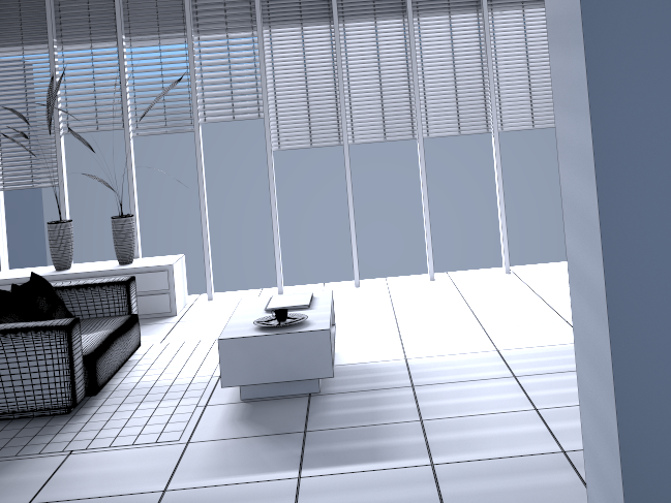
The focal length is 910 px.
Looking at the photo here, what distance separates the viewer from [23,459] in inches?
196

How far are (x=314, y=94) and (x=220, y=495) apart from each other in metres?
5.06

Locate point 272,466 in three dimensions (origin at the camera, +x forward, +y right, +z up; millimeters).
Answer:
(4525, -290, -988)

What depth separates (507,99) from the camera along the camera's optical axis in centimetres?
861

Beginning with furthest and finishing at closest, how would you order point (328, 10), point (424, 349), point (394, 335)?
point (328, 10)
point (394, 335)
point (424, 349)

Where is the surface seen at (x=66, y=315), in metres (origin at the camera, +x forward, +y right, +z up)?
(6.71, -1.89, -0.43)

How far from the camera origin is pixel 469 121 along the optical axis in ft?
28.3

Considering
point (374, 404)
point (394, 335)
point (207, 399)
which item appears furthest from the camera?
point (394, 335)

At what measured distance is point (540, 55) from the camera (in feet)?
28.1

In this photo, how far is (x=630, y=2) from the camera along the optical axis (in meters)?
2.35

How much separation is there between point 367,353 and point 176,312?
2464 mm

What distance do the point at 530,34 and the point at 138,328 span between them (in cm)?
455

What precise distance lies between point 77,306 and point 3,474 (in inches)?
86.7

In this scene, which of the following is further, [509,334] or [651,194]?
[509,334]

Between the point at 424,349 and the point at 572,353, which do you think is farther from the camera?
the point at 424,349

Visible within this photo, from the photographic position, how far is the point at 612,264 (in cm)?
245

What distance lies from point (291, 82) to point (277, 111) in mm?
305

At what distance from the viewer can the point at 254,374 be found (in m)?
5.48

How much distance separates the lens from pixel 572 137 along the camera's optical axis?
7.32 feet

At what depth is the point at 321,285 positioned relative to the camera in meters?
9.02

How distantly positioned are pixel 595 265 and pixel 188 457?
10.1ft

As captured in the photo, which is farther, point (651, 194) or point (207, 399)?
point (207, 399)

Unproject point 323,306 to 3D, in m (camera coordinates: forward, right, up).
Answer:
(6.09, -0.08, -0.35)
